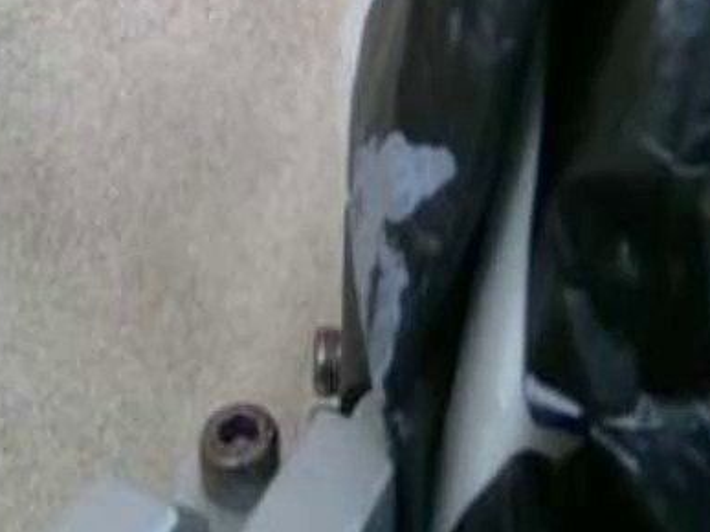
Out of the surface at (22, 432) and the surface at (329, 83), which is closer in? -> The surface at (22, 432), by the look of it.
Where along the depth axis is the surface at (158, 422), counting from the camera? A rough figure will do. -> About 0.42 m from the camera.
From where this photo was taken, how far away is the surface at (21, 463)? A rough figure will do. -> I'd say 0.37 m.
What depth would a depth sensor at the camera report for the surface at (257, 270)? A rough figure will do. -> About 0.45 m from the camera.
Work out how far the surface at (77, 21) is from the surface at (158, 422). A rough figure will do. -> About 0.14 m.
